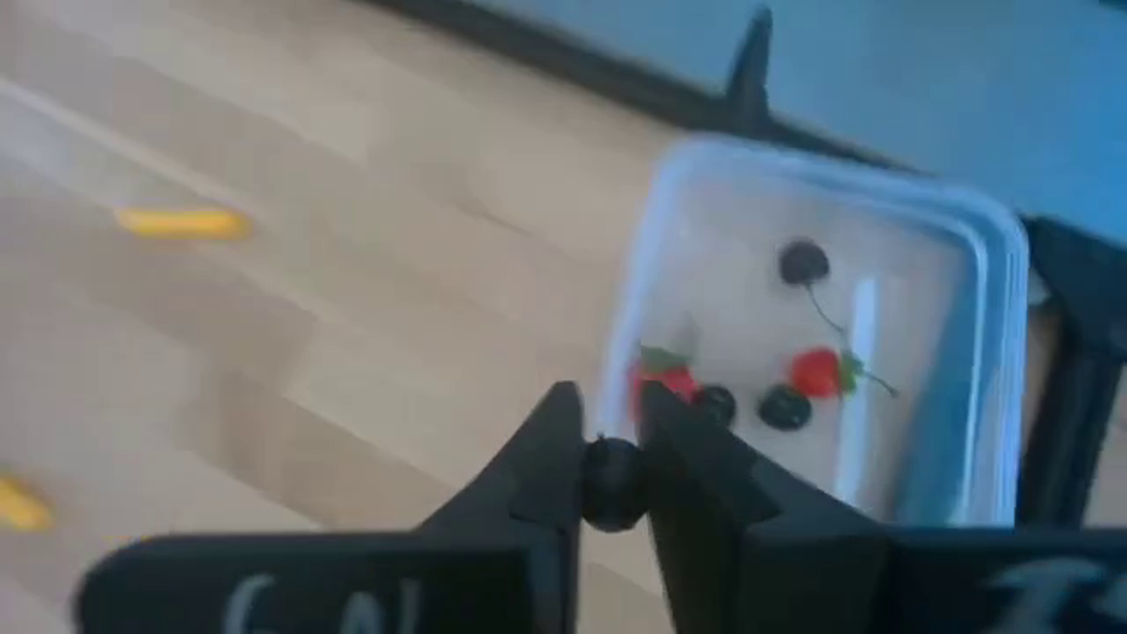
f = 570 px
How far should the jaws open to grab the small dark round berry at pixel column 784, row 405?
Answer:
2.5 cm
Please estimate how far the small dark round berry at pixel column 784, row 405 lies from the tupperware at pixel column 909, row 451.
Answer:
7.0 cm
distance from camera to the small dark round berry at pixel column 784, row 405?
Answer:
29.5 cm
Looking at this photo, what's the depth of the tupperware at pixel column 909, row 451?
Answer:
29.5 cm
